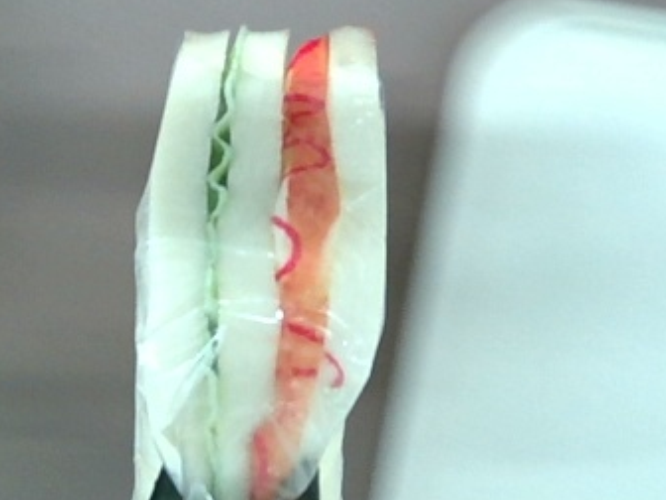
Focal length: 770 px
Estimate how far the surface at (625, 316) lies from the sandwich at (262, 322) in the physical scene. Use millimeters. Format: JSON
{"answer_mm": 227}

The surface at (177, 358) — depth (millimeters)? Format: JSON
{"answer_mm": 128}

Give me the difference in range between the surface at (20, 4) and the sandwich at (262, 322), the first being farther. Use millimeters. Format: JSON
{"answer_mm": 130}

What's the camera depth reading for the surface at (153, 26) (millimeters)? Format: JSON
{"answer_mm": 264}

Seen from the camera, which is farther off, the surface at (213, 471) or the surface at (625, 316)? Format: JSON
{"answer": "surface at (625, 316)"}

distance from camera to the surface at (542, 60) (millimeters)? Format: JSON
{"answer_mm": 277}

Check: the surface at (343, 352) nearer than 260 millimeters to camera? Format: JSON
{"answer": true}

